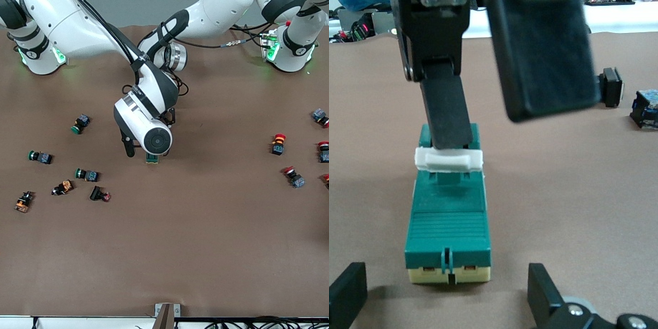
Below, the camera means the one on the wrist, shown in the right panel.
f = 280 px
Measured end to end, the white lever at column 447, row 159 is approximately four centimetres.
